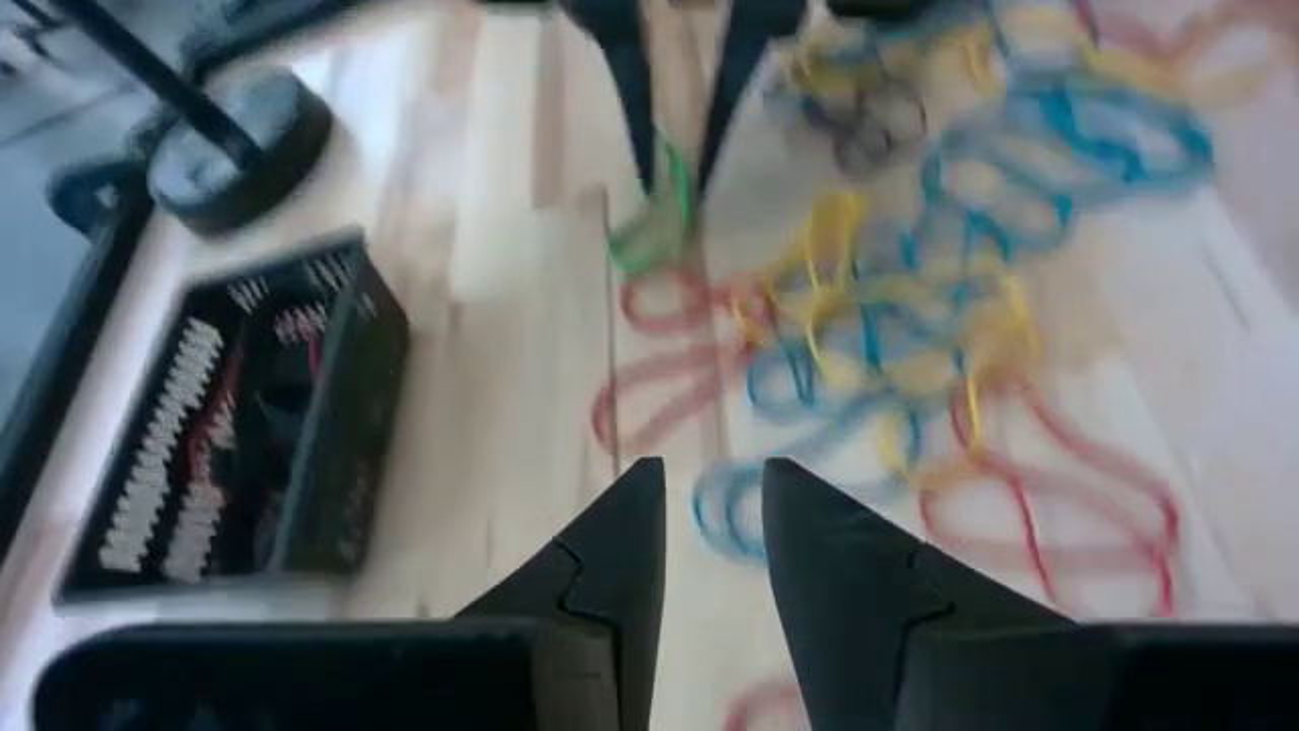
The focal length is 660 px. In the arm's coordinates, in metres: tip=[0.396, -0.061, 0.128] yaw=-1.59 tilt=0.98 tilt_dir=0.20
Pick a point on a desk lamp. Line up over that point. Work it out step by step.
Desk lamp: pixel (240, 149)
Where the gripper would land: (808, 638)
Offset right in the picture ≈ -0.313 m
Offset up in the picture ≈ 0.307 m
Picture right, in the arm's axes = (cos(yaw), sin(yaw)) = (cos(-1.59), sin(-1.59)) = (-0.019, -1.000)
Picture up, in the arm's axes = (-sin(yaw), cos(yaw)) = (1.000, -0.019)
Move = offset right * picture right + offset up * picture up = -0.313 * (-0.019, -1.000) + 0.307 * (1.000, -0.019) = (0.313, 0.307) m
Target = tip + move = (0.396, -0.061) + (0.313, 0.307) = (0.709, 0.246) m
Length of the move = sqrt(0.313^2 + 0.307^2) = 0.438 m
Lined up before the move (within 0.02 m)? 0.438 >= 0.02, so no
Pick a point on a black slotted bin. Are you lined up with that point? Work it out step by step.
Black slotted bin: pixel (236, 496)
Where the gripper would land: (808, 638)
Offset right in the picture ≈ -0.235 m
Offset up in the picture ≈ 0.069 m
Picture right, in the arm's axes = (cos(yaw), sin(yaw)) = (cos(-1.59), sin(-1.59)) = (-0.019, -1.000)
Picture up, in the arm's axes = (-sin(yaw), cos(yaw)) = (1.000, -0.019)
Move = offset right * picture right + offset up * picture up = -0.235 * (-0.019, -1.000) + 0.069 * (1.000, -0.019) = (0.073, 0.234) m
Target = tip + move = (0.396, -0.061) + (0.073, 0.234) = (0.469, 0.173) m
Length of the move = sqrt(0.073^2 + 0.234^2) = 0.245 m
Lined up (within 0.02 m)? 0.245 >= 0.02, so no
